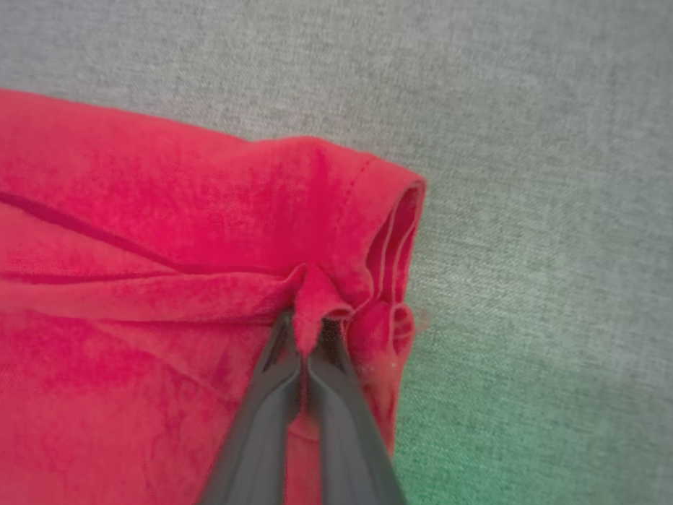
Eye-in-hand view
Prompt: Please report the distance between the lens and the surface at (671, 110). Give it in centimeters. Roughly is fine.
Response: 11 centimeters

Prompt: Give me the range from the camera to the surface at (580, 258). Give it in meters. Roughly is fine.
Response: 0.10 meters

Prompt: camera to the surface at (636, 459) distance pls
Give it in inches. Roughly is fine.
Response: 4 inches

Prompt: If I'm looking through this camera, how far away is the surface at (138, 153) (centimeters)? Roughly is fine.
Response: 9 centimeters

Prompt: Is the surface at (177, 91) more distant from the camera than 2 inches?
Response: Yes

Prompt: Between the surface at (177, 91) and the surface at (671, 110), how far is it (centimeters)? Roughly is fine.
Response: 15 centimeters

